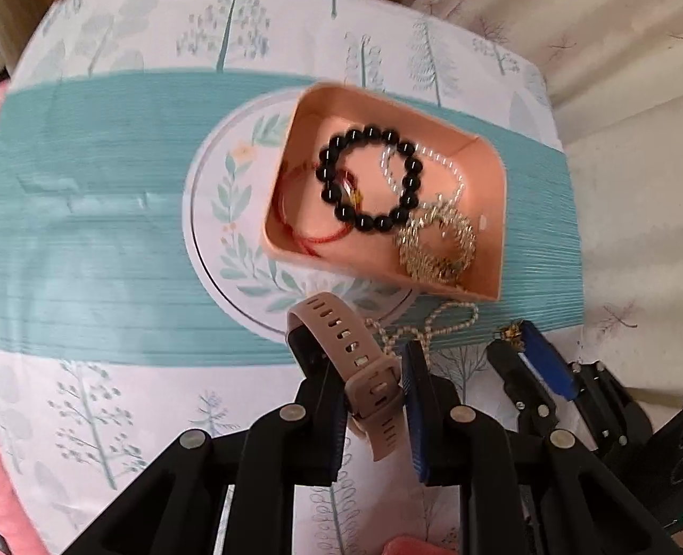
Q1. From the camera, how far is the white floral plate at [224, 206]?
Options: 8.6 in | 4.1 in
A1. 8.6 in

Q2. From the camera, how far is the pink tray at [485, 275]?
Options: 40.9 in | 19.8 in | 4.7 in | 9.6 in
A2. 9.6 in

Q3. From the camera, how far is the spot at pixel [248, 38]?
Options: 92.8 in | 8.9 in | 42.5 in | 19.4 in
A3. 8.9 in

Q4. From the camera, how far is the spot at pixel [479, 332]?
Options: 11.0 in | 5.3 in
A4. 11.0 in

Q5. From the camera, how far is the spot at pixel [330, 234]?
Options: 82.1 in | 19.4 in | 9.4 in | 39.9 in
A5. 9.4 in

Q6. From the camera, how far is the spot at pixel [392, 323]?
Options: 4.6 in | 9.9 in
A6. 9.9 in

